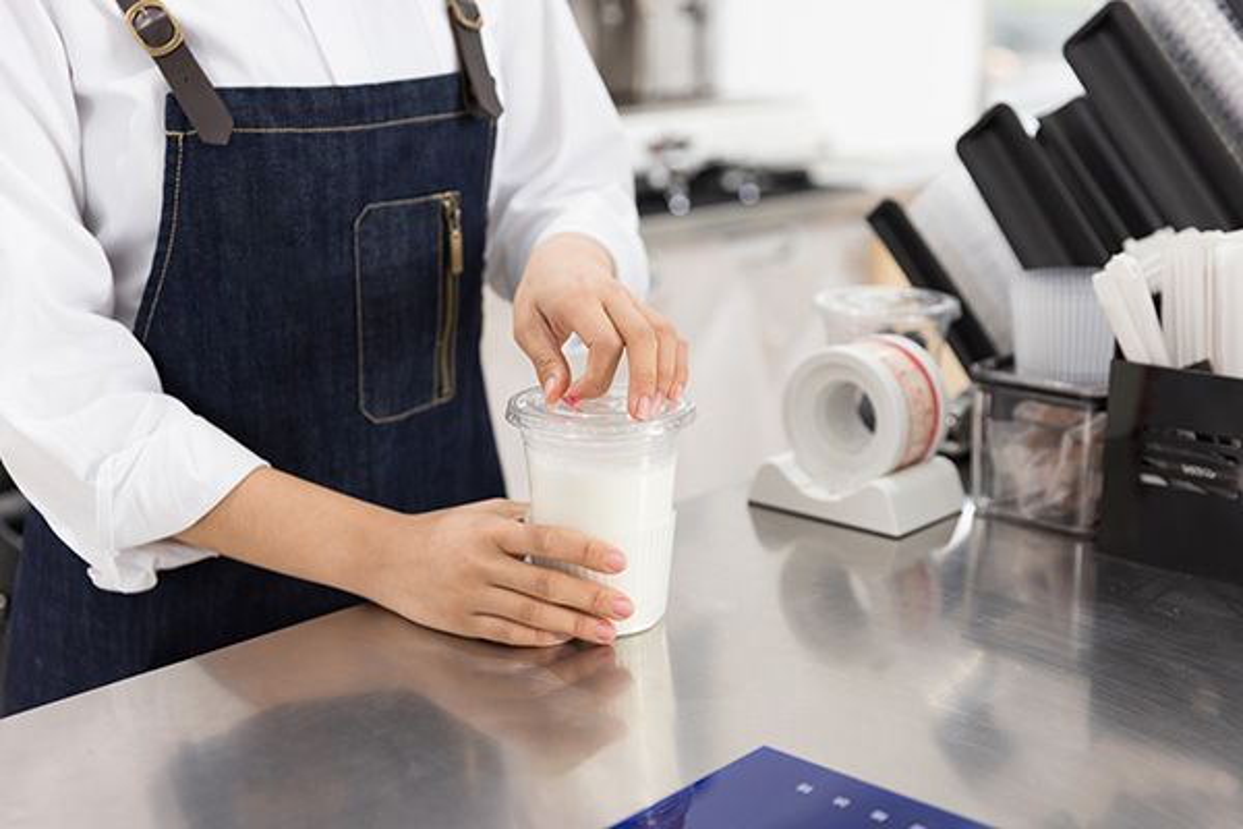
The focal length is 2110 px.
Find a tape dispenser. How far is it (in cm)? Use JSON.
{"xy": [864, 440], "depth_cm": 134.2}
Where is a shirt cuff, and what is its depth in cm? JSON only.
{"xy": [160, 502], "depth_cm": 113.2}
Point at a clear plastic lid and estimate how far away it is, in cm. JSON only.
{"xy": [595, 417], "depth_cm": 109.8}
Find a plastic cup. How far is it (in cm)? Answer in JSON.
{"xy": [608, 486], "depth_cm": 109.0}
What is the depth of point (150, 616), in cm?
128.4
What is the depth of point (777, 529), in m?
1.306
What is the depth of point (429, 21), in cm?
133.3
